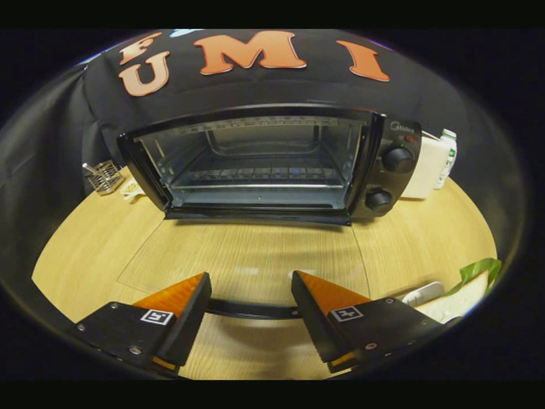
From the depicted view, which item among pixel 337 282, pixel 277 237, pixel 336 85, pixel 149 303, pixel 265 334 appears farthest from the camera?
pixel 336 85

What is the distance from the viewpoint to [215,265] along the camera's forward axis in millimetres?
232

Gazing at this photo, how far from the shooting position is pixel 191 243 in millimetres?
267

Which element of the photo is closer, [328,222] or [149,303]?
[149,303]

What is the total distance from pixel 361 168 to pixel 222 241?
220 millimetres

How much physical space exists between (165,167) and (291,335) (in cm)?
32.8

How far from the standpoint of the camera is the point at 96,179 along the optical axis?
0.427 m

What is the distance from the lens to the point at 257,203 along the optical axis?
278mm

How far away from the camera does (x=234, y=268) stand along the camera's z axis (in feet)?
0.745

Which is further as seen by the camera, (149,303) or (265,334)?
(265,334)

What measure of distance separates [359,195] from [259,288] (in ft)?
0.579

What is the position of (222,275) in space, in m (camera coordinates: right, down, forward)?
(-0.062, 0.105, 0.219)

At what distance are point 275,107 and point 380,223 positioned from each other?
0.249 m

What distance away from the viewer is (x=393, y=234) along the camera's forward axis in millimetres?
250

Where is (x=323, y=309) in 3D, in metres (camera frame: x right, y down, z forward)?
(0.030, 0.066, 0.086)

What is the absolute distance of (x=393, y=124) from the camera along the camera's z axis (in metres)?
0.136

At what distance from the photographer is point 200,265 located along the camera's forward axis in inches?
9.12
